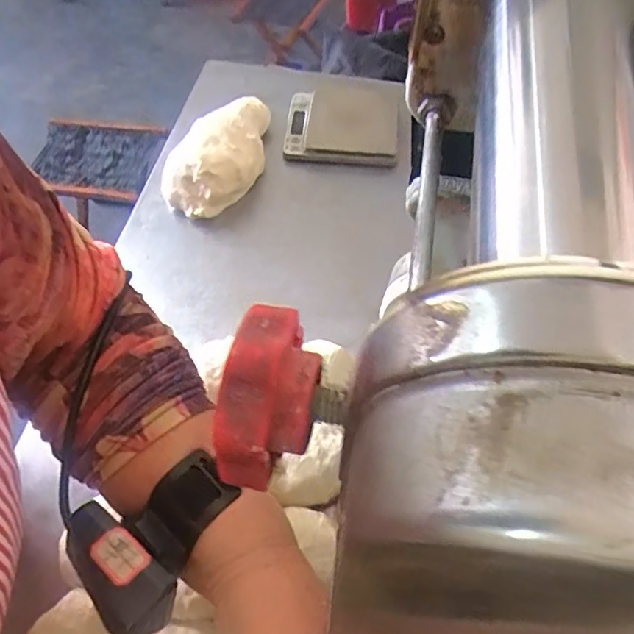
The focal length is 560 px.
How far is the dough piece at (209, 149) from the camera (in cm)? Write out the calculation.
Opposite edges: (259, 99), (172, 209)
Physical size ~ 14.8 cm
Apparent size = sqrt((259 - 172)**2 + (209 - 99)**2) = 140 px
Distance from the camera = focal length * physical size / apparent size = 560 * 14.8 / 140 = 59.2 cm
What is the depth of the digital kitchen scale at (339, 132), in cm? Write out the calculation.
Opposite edges: (286, 126), (397, 126)
Physical size ~ 12.6 cm
Apparent size = 397 - 286 = 111 px
Distance from the camera = focal length * physical size / apparent size = 560 * 12.6 / 111 = 63.6 cm
